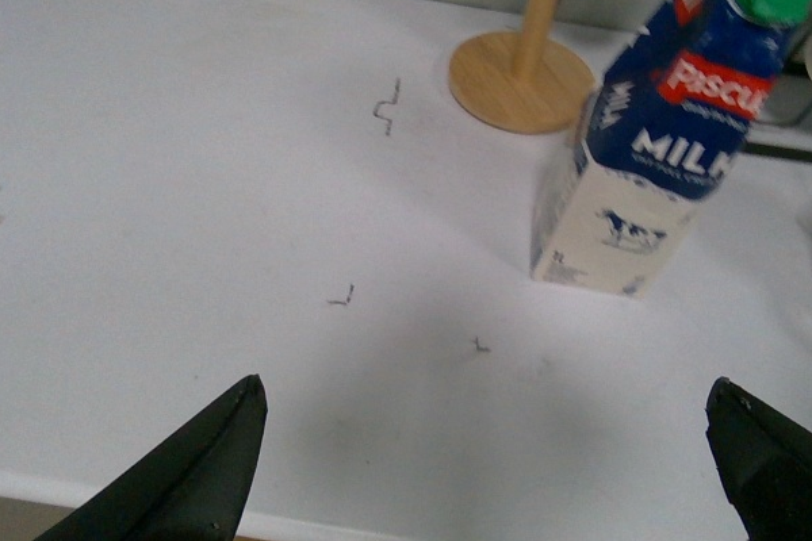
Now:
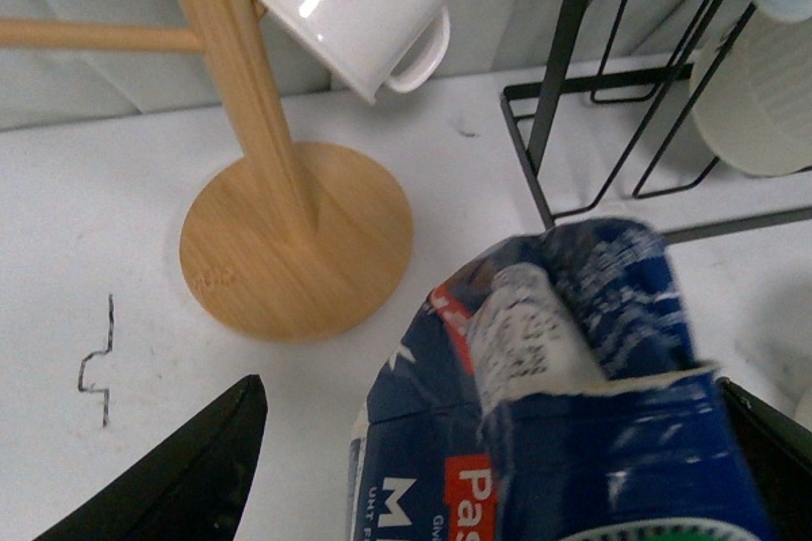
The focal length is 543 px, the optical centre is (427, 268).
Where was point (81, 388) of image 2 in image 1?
[376, 115]
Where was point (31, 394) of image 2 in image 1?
[347, 109]
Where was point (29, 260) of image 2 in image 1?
[352, 50]
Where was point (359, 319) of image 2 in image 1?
[552, 126]
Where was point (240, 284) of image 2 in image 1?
[483, 89]
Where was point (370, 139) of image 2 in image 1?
[572, 50]
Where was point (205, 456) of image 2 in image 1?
on the gripper
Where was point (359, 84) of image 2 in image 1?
out of view
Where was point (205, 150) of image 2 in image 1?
[466, 27]
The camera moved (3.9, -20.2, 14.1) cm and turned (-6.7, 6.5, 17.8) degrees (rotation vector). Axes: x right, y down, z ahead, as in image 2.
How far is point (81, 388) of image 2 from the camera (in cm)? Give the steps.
Same point in image 1: (376, 115)
Lens distortion: small
With the camera's turn undone = (376, 115) rotated by (6.7, -6.5, -17.8) degrees = (253, 75)
Parallax in y = 75 - 388 = -313 px
Pixels from centre = 75 - 268 = -193 px
Depth = (focal length · move down - pixels from centre · move ahead) / parallax = (543 · (-20.2) - (-193) · 14.1) / (-313) = (-10968.6 - (-2721.3)) / (-313) = -8247.3 / (-313) = 26.3 cm
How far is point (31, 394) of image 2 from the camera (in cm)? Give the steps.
Same point in image 1: (347, 109)
Lens distortion: small
With the camera's turn undone = (347, 109) rotated by (6.7, -6.5, -17.8) degrees = (220, 77)
Parallax in y = 77 - 394 = -317 px
Pixels from centre = 77 - 268 = -191 px
Depth = (focal length · move down - pixels from centre · move ahead) / parallax = (543 · (-20.2) - (-191) · 14.1) / (-317) = (-10968.6 - (-2693.1)) / (-317) = -8275.5 / (-317) = 26.1 cm
